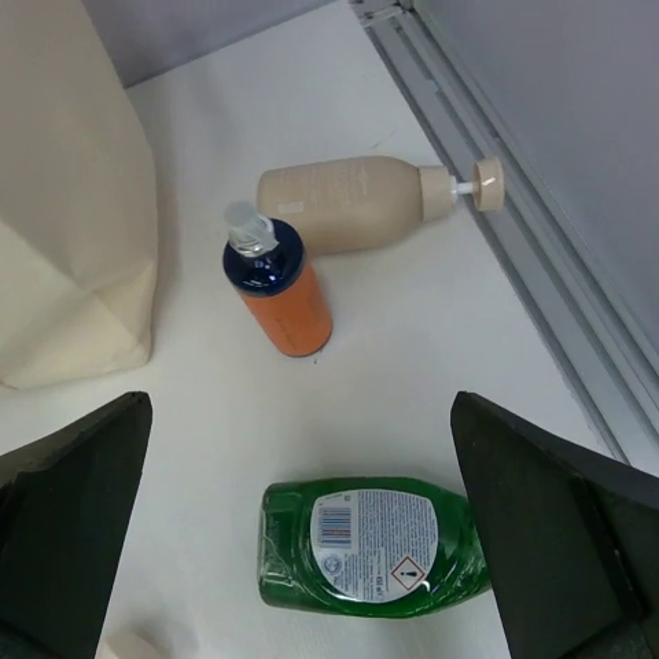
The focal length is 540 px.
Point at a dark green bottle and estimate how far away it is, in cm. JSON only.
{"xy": [375, 545], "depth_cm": 35.4}
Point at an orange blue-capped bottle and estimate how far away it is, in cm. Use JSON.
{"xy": [283, 295], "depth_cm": 35.7}
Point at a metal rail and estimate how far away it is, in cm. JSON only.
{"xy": [519, 275], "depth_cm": 45.8}
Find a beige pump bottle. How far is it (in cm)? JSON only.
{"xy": [361, 203], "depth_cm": 44.3}
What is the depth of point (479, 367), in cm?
43.1
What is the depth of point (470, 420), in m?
0.134
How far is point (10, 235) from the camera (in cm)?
31.6
